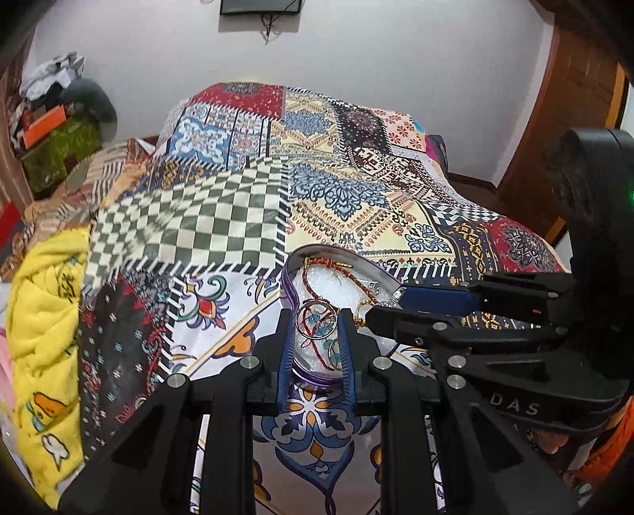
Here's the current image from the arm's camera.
depth of point [338, 308] (cm): 16.1
point [406, 124] vs point [367, 458] nearer camera: point [367, 458]
line length point [406, 124] to point [304, 136] (cm): 35.9
viewer distance to point [147, 372] (cm): 12.8
point [304, 136] depth value (cm): 50.8
measured depth of point [313, 214] (cm): 23.1
